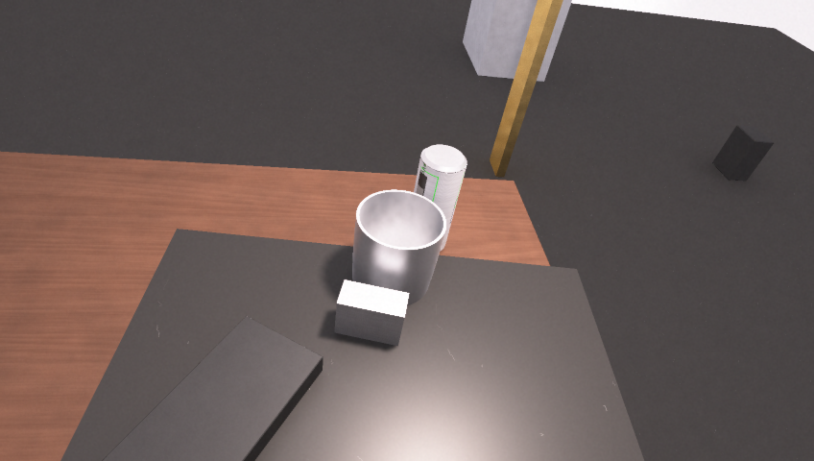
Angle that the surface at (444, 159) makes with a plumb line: 90 deg
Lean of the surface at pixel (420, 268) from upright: 1 deg
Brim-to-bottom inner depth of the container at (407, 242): 9 cm
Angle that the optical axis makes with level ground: 41 deg
